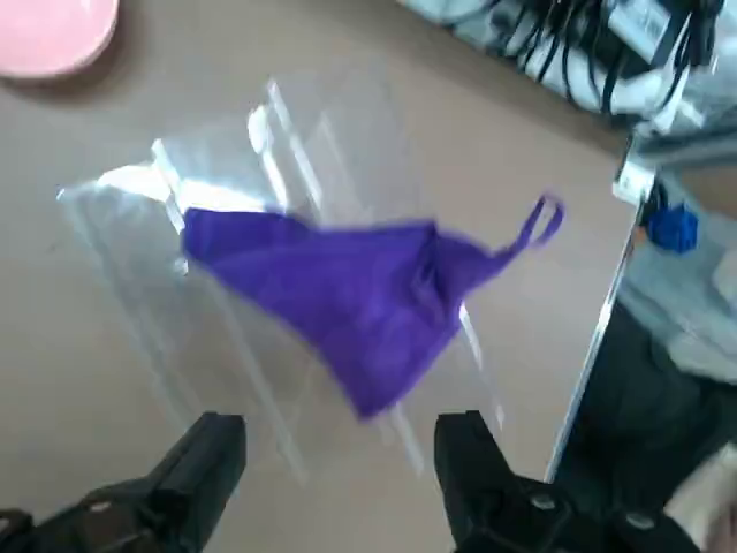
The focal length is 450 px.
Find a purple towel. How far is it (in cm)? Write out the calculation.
Position in the image: (374, 294)
Edge pixels: (372, 229), (379, 412)
Apparent size = sqrt((379 - 372)^2 + (412 - 229)^2) = 183 px
Physical size ≈ 13.3 cm
Depth = focal length * physical size / apparent size = 450 * 13.3 / 183 = 32.7 cm
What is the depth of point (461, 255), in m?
0.270
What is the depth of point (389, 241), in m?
0.303
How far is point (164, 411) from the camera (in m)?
0.410
